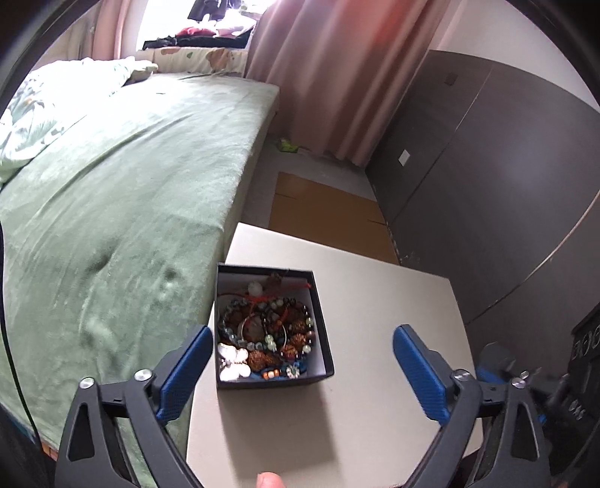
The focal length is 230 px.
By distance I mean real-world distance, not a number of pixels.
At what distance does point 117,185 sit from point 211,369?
1.189 ft

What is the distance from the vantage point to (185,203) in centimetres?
33.4

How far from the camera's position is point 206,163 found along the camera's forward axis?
42.5 centimetres

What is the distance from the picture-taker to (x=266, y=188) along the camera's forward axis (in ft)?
3.84

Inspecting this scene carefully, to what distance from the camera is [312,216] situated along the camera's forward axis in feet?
3.74

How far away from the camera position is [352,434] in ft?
0.66

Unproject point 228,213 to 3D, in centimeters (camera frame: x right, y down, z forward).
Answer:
(-12.4, -8.1, 37.3)

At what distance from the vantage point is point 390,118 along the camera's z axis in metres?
1.33

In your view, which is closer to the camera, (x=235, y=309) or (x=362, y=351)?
(x=235, y=309)

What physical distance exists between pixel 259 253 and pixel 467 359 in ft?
1.34

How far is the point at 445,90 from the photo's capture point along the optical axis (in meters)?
0.82

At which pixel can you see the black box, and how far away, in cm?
(323, 360), 20.6 cm

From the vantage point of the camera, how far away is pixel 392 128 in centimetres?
137.0

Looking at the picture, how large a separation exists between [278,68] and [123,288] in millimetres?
1527

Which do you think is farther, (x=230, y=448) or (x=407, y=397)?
(x=407, y=397)

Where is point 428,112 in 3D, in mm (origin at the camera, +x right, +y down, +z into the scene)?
(732, -860, 986)

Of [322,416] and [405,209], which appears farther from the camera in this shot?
[405,209]

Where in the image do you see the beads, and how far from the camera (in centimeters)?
(266, 330), 22.9 centimeters

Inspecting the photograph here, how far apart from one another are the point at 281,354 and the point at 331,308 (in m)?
0.12
